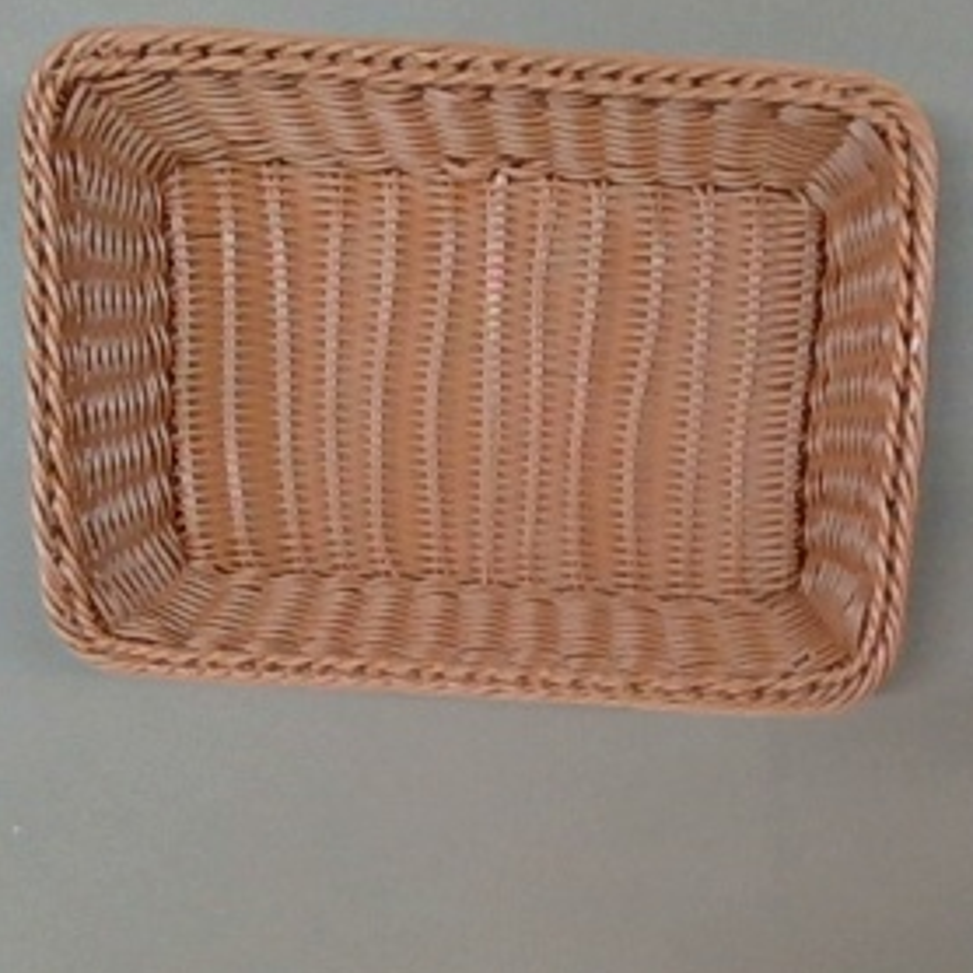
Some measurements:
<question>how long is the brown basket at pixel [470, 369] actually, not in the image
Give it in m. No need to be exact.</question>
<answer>0.35 m</answer>
